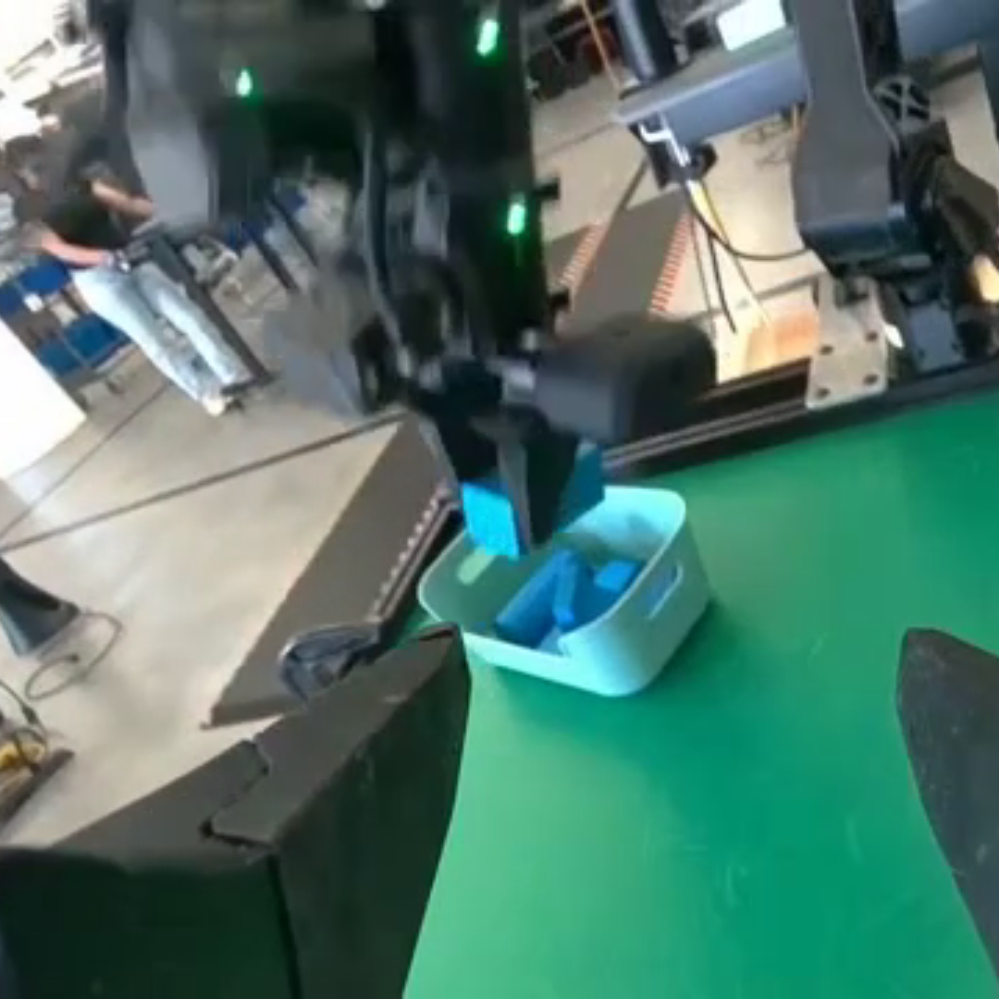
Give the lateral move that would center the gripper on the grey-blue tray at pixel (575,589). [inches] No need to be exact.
1 inch to the left
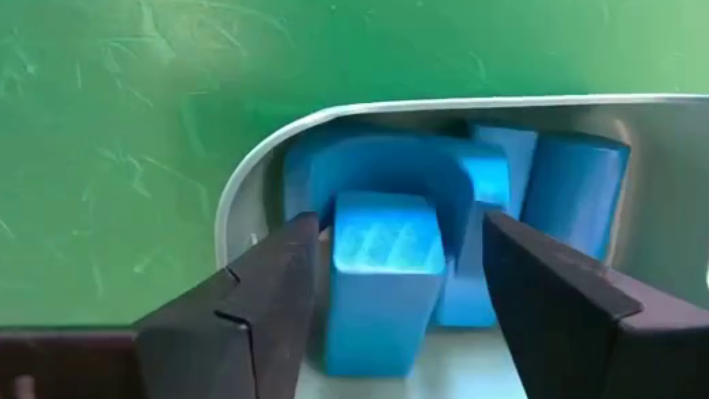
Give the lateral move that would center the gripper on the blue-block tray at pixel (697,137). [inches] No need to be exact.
4 inches to the right
